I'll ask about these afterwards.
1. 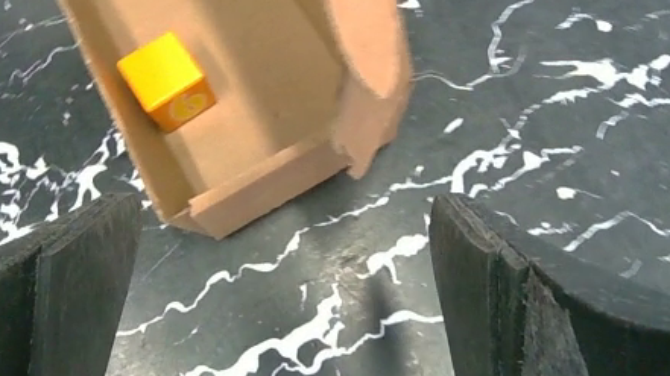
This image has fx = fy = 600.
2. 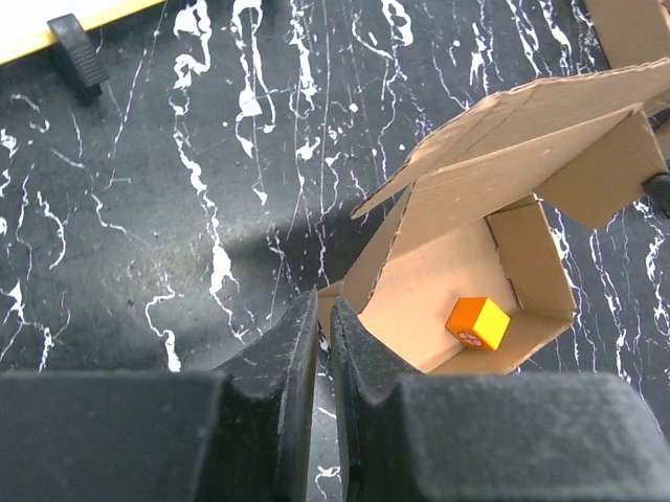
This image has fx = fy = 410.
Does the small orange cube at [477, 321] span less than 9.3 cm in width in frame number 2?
Yes

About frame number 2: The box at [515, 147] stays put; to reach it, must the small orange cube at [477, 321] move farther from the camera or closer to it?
Closer

